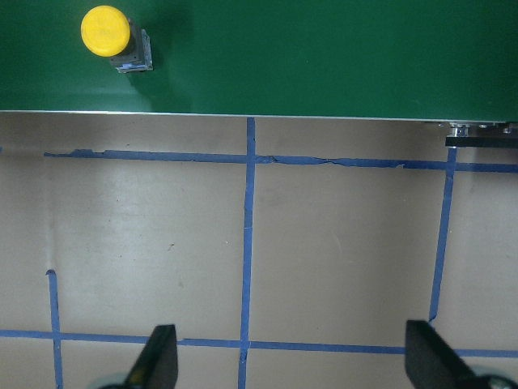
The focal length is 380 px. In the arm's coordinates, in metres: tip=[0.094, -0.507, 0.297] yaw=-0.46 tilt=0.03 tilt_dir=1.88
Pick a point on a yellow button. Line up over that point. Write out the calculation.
Yellow button: pixel (105, 26)
Where the gripper would land: (276, 219)
Error right in the image ≈ -0.136 m
Error up in the image ≈ 0.182 m
Image right, in the arm's axes = (cos(yaw), sin(yaw)) = (cos(-0.46), sin(-0.46)) = (0.896, -0.444)
Image up, in the arm's axes = (-sin(yaw), cos(yaw)) = (0.444, 0.896)
Move = error right × image right + error up × image up = -0.136 × (0.896, -0.444) + 0.182 × (0.444, 0.896) = (-0.041, 0.223) m
Target = tip + move = (0.094, -0.507) + (-0.041, 0.223) = (0.053, -0.284) m
Distance to move = √((-0.041)² + 0.223²) = 0.227 m
Already lined up (within 0.02 m)? 0.227 ≥ 0.02, so no
